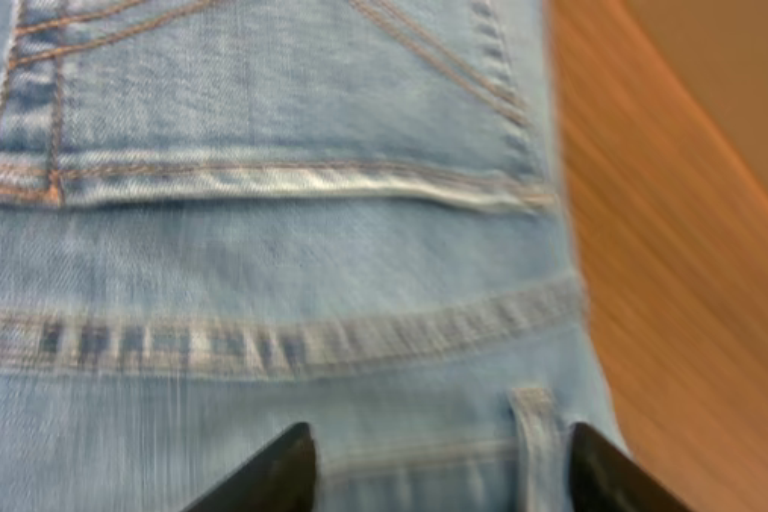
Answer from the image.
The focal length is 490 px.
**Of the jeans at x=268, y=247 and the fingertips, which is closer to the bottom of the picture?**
the fingertips

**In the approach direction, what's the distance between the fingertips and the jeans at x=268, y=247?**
80 millimetres

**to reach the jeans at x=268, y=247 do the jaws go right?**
nope

